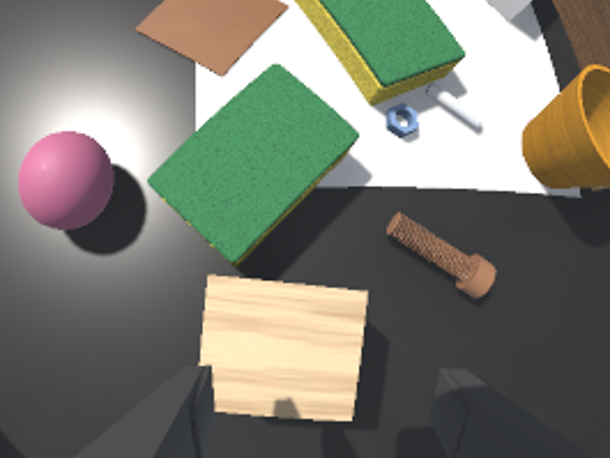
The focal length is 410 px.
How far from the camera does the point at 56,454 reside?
0.654 feet

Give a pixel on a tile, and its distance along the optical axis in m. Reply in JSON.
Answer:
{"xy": [212, 19], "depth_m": 0.255}

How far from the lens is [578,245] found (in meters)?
0.275

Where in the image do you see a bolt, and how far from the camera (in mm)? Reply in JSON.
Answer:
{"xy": [468, 270], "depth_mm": 236}

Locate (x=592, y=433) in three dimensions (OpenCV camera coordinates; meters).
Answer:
(0.255, 0.162, 0.256)

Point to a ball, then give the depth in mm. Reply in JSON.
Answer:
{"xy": [65, 180], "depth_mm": 178}

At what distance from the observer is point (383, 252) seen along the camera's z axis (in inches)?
9.82

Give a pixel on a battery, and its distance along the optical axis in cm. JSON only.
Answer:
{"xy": [454, 107], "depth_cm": 26.2}

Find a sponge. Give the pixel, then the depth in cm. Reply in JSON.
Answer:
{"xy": [254, 162], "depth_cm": 20.7}

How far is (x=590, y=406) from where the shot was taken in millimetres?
259

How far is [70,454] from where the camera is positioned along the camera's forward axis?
201 millimetres

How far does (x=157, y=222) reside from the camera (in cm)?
23.3

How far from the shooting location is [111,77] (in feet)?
0.796

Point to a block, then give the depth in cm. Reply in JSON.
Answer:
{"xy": [281, 348], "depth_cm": 16.0}

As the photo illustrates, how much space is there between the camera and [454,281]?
0.832 ft

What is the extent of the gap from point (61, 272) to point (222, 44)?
0.595ft

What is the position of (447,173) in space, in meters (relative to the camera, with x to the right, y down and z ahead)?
(0.096, -0.039, 0.263)
